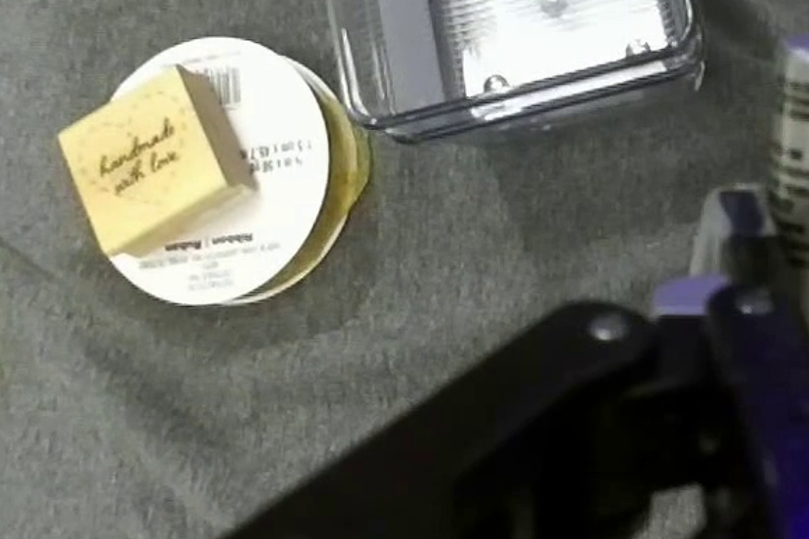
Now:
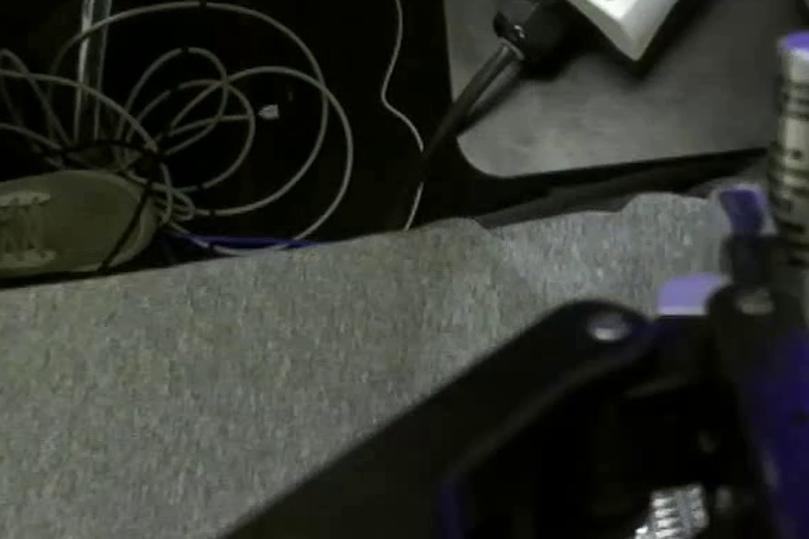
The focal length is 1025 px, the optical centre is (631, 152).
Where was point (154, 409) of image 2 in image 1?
out of view
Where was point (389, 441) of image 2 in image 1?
on the gripper
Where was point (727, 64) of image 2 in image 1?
out of view
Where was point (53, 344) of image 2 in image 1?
out of view
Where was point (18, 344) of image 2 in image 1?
out of view
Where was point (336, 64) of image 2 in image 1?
out of view
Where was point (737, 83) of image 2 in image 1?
out of view
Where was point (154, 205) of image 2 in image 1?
out of view
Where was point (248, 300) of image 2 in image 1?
out of view
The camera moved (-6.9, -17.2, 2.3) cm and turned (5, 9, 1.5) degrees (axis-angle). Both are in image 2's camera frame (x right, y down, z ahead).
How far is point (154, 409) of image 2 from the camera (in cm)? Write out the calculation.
In image 1: out of view, so can't triangulate
Depth by eye ~ 37.5 cm
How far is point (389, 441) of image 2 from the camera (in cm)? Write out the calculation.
In image 1: it moves with the camera, so can't triangulate
Depth by eye ~ 9.9 cm
